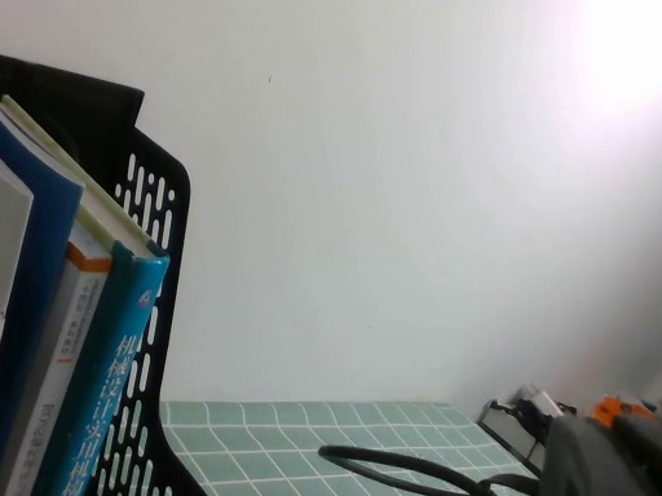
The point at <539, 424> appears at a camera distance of 124.8 cm.
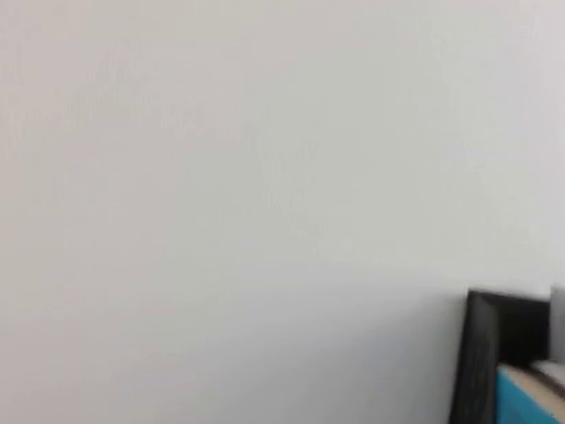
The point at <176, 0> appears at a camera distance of 57.7 cm.
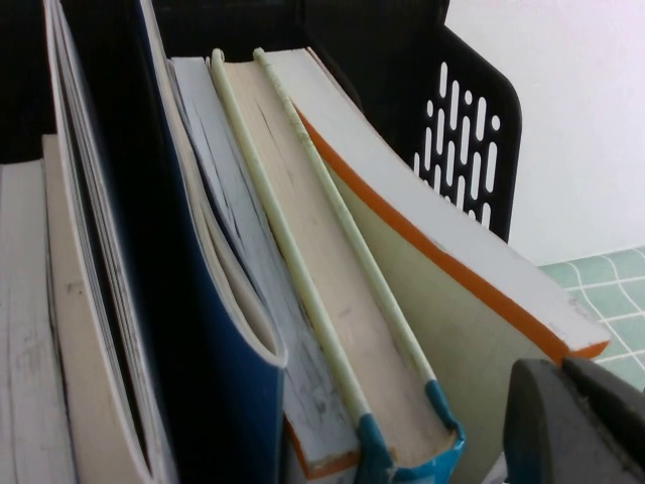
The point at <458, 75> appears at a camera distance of 39.3 cm.
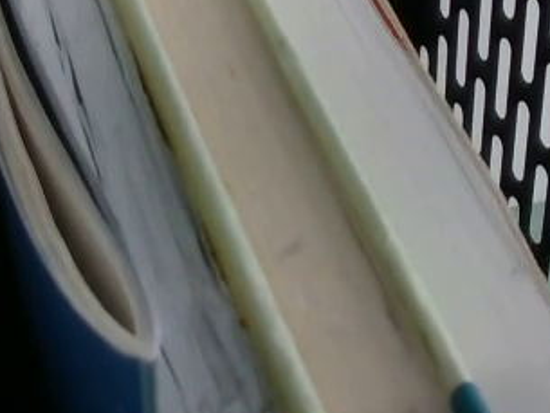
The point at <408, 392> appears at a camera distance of 14.4 cm.
